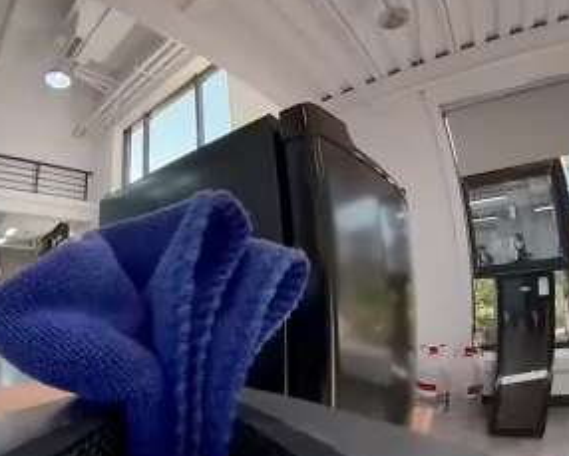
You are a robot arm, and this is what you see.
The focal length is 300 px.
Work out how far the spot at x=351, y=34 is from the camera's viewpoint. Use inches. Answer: The depth is 92.0 in.
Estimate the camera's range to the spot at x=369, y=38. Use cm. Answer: That's 242.2 cm.
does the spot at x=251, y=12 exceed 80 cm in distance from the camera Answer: yes
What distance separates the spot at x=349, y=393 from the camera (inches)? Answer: Roughly 9.5 in.
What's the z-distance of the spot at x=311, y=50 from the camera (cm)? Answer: It's 248.0 cm away.
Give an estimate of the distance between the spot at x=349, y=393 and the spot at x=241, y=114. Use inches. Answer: The distance is about 165.7 in.
